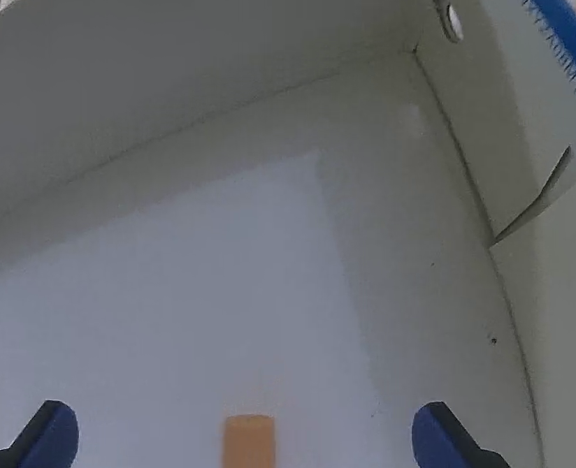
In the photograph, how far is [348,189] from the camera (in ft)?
0.658

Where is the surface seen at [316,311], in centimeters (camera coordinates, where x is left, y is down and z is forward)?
(-1.3, 3.4, 19.0)

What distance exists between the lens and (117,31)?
0.155 metres

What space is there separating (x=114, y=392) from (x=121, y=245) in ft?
0.264

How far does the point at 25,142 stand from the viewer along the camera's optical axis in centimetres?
19.9

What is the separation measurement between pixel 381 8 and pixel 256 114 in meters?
0.086

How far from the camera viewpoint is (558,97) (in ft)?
0.289

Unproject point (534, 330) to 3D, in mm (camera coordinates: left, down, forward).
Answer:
(-99, 35, 148)

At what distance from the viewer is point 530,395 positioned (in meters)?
0.157

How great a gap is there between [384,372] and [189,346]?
94 mm

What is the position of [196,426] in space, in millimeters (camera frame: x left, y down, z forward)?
(43, 92, 188)

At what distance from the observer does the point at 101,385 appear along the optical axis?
20.6 centimetres

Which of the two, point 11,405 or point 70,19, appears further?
point 11,405

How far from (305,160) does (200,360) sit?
0.360 feet

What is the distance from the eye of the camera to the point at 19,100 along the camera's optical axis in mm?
170

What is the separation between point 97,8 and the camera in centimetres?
14.1

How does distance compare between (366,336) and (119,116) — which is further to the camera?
(119,116)

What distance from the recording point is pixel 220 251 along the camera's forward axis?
20.9 centimetres

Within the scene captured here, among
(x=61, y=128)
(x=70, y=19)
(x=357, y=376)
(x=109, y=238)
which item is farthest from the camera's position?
(x=109, y=238)

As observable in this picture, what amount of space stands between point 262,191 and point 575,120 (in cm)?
15.1

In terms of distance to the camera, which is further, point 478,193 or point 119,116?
point 119,116

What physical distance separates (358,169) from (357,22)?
0.235 ft

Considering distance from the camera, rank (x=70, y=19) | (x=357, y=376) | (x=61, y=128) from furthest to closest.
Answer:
1. (x=61, y=128)
2. (x=357, y=376)
3. (x=70, y=19)
